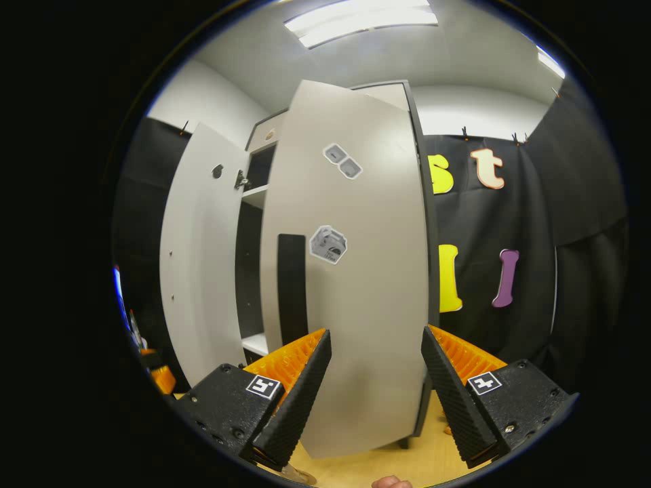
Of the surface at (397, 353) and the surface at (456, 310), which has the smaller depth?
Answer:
the surface at (397, 353)
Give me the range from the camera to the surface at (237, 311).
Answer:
approx. 52 cm
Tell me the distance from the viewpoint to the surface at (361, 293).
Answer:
approx. 28 cm
